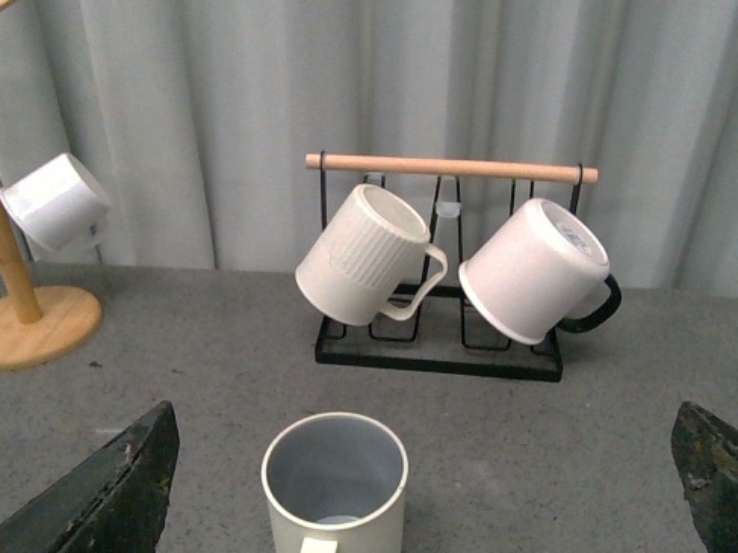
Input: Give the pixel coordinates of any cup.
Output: 336,512
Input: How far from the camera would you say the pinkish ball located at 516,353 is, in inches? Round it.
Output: Pinkish ball not found
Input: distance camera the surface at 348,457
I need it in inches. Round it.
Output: Around 15 in
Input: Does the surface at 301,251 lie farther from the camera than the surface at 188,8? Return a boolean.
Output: True
